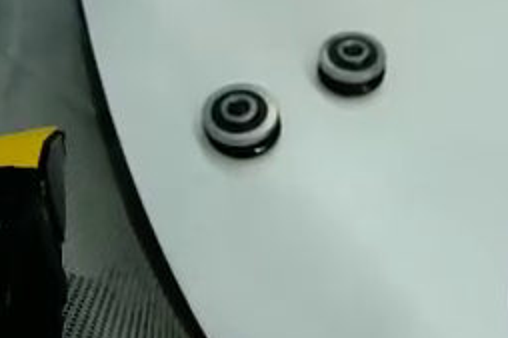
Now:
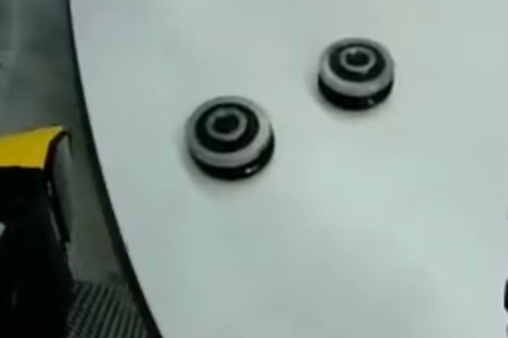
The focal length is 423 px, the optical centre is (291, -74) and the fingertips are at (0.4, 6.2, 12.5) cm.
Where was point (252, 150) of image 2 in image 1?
[261, 131]
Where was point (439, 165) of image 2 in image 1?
[429, 146]
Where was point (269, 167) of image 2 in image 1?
[276, 147]
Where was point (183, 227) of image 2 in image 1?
[202, 198]
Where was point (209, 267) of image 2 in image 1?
[227, 235]
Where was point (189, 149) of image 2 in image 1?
[204, 129]
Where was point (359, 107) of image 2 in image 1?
[354, 93]
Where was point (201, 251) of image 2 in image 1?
[219, 221]
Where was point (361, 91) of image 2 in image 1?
[356, 78]
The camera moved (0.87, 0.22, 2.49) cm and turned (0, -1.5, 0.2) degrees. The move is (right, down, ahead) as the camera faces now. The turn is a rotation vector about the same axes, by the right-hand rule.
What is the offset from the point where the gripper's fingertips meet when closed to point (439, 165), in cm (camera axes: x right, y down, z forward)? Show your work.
Same point in image 1: (429, 146)
Lens distortion: too large to triangulate
Estimated depth ≈ 17.7 cm
Right of the camera ≈ 7.4 cm
Down from the camera ≈ 11.9 cm
From the fingertips = (right, down, depth) − fingertips = (7.4, 11.9, 17.7) − (0.4, 6.2, 12.5) = (7.0, 5.7, 5.2) cm
Between the fingers? no
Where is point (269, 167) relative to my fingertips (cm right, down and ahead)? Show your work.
Same point in image 1: (276, 147)
Lens distortion: too large to triangulate
Estimated depth ≈ 18.2 cm
Right of the camera ≈ -1.1 cm
Down from the camera ≈ 11.7 cm
From the fingertips = (right, down, depth) − fingertips = (-1.1, 11.7, 18.2) − (0.4, 6.2, 12.5) = (-1.5, 5.5, 5.7) cm
Between the fingers? no
